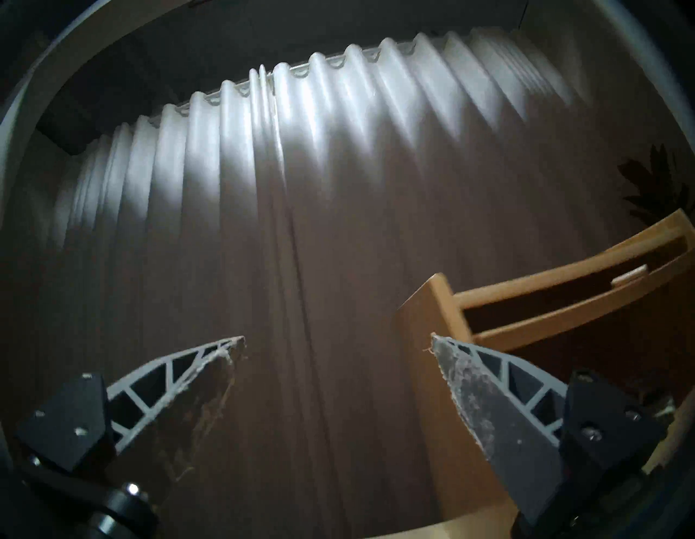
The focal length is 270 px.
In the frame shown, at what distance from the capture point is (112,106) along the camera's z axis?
1.765 metres

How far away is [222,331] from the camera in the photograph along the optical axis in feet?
3.460

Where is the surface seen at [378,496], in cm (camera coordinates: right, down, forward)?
(11.8, 77.4, 79.0)

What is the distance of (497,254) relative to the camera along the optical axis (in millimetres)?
1062

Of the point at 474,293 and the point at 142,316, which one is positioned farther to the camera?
the point at 142,316

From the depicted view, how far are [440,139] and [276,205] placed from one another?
88.4 cm

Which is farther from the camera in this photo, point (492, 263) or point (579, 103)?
point (579, 103)

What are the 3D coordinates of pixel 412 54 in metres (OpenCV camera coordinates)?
(0.462, -1.427, 1.575)

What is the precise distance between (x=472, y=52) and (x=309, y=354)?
2.101m

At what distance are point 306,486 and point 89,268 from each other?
1541 millimetres

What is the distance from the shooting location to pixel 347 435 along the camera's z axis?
0.866m

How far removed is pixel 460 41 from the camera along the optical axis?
1.502 m

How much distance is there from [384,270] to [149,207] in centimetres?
125.0

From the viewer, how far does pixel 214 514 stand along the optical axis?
82.5 cm

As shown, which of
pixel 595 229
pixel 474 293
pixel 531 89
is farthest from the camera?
pixel 531 89

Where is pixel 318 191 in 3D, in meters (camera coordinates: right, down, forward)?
(-0.119, -0.362, 1.244)

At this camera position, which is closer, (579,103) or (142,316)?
(142,316)

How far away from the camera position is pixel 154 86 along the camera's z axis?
1782 millimetres

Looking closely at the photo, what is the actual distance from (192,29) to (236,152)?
4.532 feet

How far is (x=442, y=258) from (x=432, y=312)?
92.5cm

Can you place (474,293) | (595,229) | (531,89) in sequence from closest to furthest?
(474,293), (595,229), (531,89)

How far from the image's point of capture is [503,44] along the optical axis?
1.441m

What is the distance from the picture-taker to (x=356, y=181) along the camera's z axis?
1244 mm
